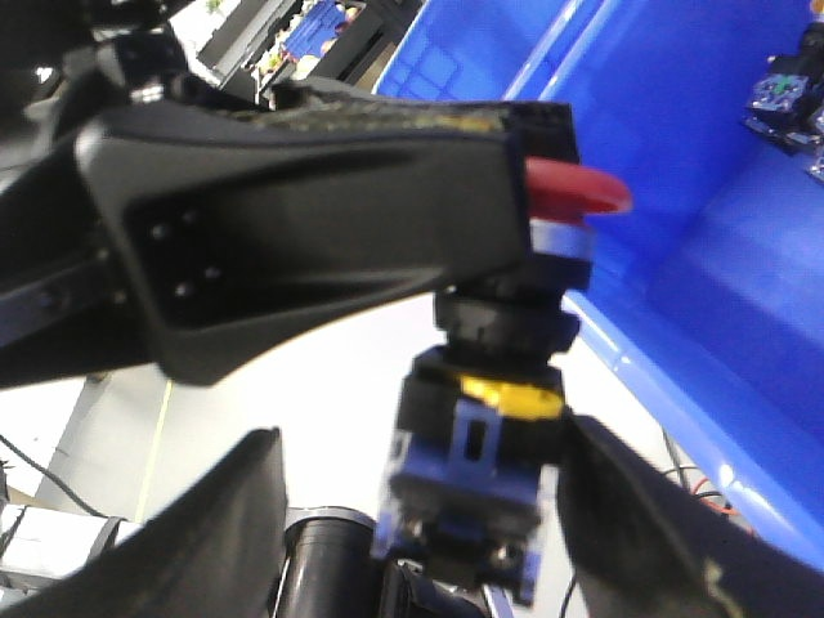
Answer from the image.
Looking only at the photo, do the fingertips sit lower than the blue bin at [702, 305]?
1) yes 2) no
1) yes

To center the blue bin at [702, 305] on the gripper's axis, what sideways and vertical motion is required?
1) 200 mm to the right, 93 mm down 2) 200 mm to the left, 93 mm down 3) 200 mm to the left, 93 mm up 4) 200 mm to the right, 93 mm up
1) 200 mm to the right, 93 mm down

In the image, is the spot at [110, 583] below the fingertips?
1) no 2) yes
2) yes

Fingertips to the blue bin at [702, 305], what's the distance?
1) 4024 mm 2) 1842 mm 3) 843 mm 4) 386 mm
4) 386 mm

